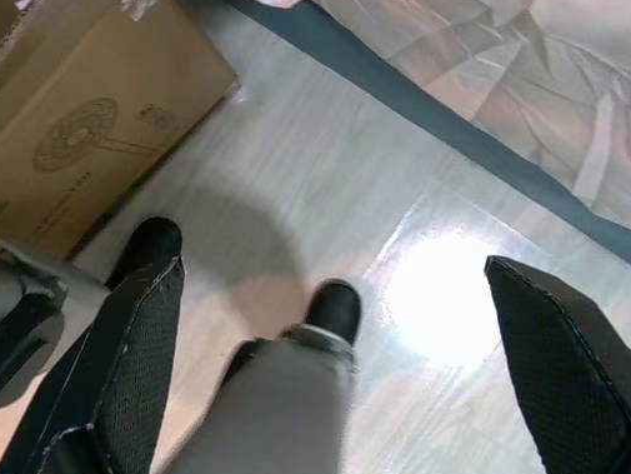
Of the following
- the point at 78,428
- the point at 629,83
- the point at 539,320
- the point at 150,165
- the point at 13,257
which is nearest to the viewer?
the point at 78,428

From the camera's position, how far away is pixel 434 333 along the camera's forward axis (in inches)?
25.87

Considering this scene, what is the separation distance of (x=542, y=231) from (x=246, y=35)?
0.444 m

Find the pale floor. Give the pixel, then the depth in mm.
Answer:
[442,275], 649 mm

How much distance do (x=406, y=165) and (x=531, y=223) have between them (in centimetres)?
16.8

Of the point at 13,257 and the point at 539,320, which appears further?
the point at 13,257

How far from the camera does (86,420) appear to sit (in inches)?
2.64

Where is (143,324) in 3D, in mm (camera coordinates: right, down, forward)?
(-29, 15, 85)

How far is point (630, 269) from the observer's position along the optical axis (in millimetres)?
644

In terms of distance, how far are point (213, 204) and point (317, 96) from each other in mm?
193

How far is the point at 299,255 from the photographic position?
658 millimetres

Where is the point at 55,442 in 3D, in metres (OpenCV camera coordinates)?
(-0.033, 0.026, 0.065)

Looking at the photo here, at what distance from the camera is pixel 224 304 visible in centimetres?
66.6

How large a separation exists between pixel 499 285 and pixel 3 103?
310mm

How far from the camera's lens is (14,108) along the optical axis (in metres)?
0.310

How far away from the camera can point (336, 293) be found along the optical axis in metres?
0.638

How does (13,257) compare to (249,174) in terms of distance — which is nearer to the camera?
(13,257)

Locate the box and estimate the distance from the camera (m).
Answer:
(56, 124), 0.367 m

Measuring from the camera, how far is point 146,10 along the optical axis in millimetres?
347
